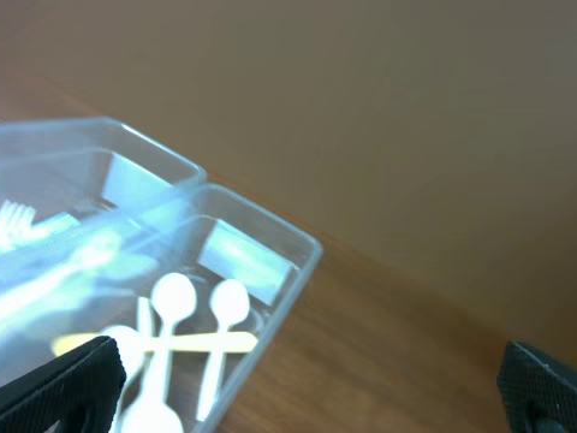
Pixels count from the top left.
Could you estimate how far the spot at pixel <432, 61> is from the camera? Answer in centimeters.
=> 51.4 cm
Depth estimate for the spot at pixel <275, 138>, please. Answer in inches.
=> 24.3 in
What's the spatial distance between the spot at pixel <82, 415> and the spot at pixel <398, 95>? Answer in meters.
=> 0.542 m
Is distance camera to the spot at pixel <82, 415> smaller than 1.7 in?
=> no
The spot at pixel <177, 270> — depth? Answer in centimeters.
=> 40.7 cm
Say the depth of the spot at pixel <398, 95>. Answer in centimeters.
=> 54.2 cm
